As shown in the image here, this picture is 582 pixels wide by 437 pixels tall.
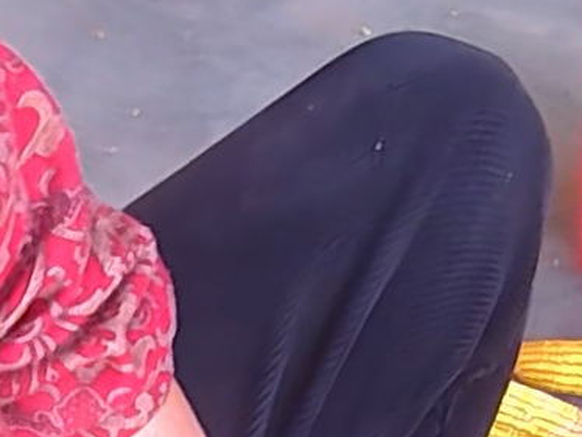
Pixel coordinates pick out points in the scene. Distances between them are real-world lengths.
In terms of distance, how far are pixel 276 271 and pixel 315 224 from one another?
24 millimetres

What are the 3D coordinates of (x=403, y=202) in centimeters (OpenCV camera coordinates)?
(4.3, -0.6, 35.4)

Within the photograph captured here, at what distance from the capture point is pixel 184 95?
116.8cm

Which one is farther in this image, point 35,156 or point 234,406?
point 234,406

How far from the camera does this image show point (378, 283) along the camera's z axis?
14.09 inches

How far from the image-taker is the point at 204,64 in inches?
47.01

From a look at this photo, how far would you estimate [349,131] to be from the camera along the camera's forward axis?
0.365 metres

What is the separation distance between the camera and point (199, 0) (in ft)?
4.276

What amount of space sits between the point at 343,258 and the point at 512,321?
8.0 cm

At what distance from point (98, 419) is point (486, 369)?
16.3 cm

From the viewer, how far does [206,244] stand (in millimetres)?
377

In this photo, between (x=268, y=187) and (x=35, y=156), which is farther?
(x=268, y=187)

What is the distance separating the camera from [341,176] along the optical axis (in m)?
0.360

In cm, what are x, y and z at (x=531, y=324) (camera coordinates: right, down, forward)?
(24.2, 10.6, 91.6)

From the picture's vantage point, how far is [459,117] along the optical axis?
0.360m

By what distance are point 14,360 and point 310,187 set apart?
12.9 cm

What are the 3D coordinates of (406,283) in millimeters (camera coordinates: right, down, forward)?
(45, 25, 358)

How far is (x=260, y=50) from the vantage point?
3.818 ft

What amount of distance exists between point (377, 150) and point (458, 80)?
0.046 m

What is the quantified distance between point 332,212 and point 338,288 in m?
0.030
